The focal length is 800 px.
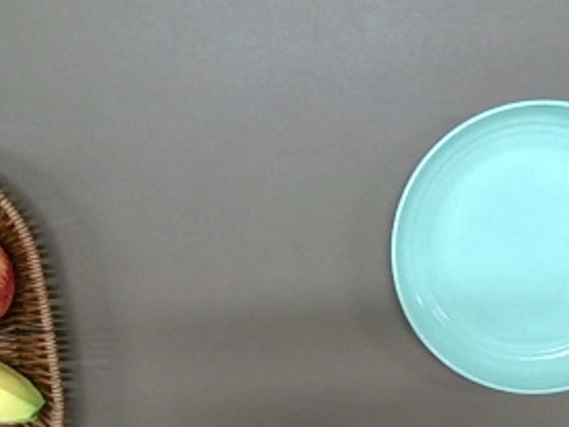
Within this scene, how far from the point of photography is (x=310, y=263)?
55.9 cm

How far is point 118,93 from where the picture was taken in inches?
21.97

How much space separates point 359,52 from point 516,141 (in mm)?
121

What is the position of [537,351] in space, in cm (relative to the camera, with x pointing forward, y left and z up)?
(54.2, -17.6, -9.6)

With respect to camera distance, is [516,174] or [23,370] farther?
[23,370]

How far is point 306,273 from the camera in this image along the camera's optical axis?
560 millimetres

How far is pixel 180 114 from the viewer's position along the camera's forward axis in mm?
556

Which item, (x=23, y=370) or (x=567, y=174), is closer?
(x=567, y=174)

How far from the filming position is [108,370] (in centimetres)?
57.9

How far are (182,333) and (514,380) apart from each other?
0.235 m

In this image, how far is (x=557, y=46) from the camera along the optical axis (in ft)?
1.741

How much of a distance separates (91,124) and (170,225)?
0.087 metres

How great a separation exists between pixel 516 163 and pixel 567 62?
0.076 m

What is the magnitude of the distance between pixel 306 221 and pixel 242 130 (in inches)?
2.99

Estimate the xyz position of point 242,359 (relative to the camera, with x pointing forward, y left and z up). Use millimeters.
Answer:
(570, 30, -105)

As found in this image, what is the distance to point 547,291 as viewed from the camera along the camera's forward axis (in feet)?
1.776

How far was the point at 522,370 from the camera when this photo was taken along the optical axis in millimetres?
538

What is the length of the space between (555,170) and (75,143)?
1.082 feet

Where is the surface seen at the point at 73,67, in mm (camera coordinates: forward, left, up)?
(559, 143, 99)

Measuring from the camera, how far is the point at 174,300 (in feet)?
1.868

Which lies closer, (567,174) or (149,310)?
(567,174)
